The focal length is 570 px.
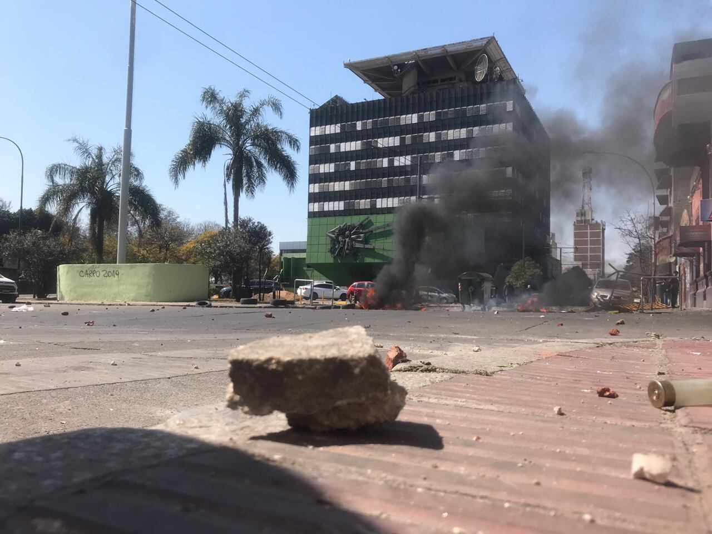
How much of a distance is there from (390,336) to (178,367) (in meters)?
4.55

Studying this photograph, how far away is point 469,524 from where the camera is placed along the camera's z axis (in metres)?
1.49

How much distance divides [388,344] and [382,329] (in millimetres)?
3156

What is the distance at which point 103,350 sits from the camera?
6707 millimetres

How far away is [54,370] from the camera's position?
498 centimetres

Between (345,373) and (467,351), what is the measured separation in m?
4.65

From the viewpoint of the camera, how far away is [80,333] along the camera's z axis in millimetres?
9109

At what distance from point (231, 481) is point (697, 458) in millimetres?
1647

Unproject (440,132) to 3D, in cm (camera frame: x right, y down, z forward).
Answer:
(774, -1226, 5197)

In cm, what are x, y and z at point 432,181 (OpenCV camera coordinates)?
(401, -448, 2989)

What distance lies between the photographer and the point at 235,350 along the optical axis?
2271 mm

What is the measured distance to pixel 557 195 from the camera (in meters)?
29.0

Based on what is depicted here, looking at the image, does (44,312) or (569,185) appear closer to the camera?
(44,312)

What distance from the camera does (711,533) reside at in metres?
1.42

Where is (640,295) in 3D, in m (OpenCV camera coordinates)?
(10.50, 1.06, 21.02)

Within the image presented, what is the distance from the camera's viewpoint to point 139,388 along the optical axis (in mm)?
4258

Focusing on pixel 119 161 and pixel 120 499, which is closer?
pixel 120 499

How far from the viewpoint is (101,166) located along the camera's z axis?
29.8 m

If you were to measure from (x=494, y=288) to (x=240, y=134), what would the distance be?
624 inches

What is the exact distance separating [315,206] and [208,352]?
185 feet

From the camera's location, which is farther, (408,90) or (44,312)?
(408,90)

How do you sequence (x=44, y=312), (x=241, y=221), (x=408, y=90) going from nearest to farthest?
(x=44, y=312) < (x=241, y=221) < (x=408, y=90)

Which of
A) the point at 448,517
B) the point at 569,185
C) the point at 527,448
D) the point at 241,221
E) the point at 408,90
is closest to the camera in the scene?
the point at 448,517
